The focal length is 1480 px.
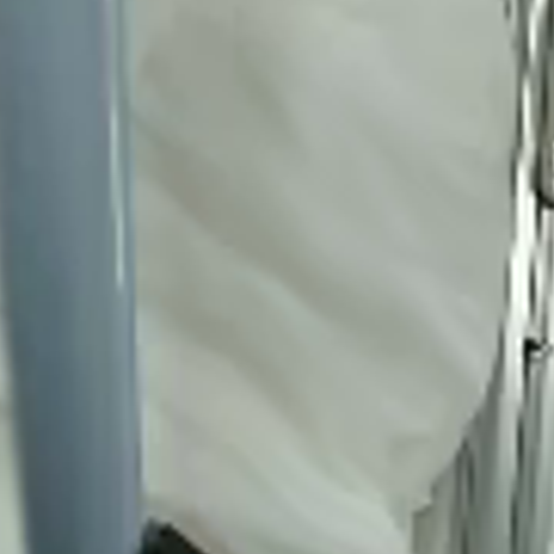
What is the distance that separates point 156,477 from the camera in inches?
10.96

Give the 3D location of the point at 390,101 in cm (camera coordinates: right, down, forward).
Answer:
(2.2, -3.5, 30.2)

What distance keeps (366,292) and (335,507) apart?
4.3 centimetres

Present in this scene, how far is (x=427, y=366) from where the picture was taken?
11.97 inches

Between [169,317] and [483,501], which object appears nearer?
[169,317]

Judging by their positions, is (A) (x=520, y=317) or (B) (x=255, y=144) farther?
(A) (x=520, y=317)

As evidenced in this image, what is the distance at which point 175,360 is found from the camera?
0.915 feet

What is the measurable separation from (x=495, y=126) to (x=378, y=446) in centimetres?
7.0

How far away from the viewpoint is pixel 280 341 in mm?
287

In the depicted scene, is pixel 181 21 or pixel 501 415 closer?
pixel 181 21

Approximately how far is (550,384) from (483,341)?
96mm

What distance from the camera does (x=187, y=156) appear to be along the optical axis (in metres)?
0.276

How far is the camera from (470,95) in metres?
0.312

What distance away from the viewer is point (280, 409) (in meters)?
0.289

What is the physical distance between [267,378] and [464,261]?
1.91 inches

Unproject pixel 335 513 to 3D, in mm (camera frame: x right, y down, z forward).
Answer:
(11, 47, 292)

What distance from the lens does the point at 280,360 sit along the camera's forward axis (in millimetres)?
287

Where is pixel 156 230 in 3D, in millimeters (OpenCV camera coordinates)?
(-22, -9, 273)

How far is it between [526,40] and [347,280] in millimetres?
130

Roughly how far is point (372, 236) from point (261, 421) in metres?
0.042

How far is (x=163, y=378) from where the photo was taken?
0.279 metres
